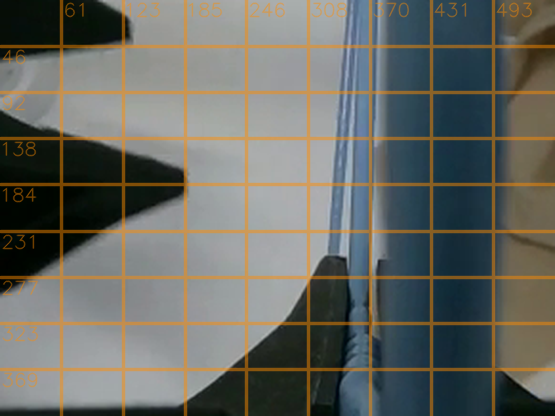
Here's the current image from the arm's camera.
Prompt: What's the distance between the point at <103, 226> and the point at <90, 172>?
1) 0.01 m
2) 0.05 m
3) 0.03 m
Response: 3

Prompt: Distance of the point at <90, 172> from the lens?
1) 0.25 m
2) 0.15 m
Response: 1

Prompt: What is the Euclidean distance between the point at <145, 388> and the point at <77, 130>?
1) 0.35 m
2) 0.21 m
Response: 2

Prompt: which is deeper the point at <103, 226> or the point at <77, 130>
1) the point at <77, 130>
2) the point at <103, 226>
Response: 1

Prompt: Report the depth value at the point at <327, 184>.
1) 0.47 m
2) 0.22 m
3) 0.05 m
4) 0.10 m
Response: 1

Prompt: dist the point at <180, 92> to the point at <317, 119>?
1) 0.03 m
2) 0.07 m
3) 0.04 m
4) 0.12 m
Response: 4

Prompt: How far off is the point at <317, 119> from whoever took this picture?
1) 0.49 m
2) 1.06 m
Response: 1

